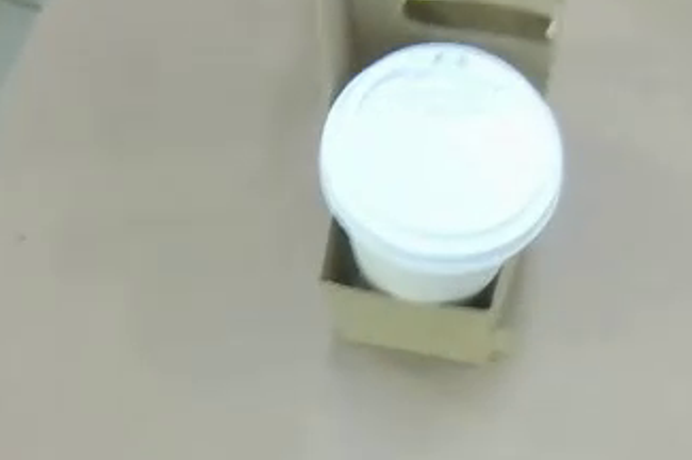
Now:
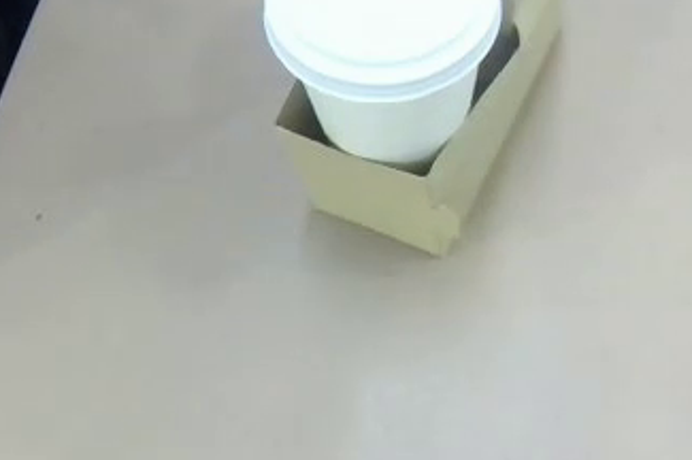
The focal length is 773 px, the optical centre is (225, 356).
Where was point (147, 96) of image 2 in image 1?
[135, 125]
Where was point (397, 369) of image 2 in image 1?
[358, 415]
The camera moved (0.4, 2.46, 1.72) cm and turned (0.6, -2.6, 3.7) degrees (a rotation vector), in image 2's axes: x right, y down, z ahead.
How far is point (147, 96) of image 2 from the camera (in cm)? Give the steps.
In image 1: (135, 125)
Lens distortion: too large to triangulate
Estimated depth ≈ 50.1 cm
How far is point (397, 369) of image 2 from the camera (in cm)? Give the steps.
In image 1: (358, 415)
Lens distortion: small
With the camera's turn undone = (358, 415) rotated by (-0.6, 2.6, -3.7) degrees = (398, 414)
Parallax in y = 414 - 369 = 45 px
Pixels from centre = 414 - 356 = 58 px
Depth = (focal length × move down - pixels from centre × move ahead) / parallax = (773 × 2.46 - 58 × 1.72) / 45 = (1901.58 - 99.76) / 45 = 1801.82 / 45 = 40.0 cm
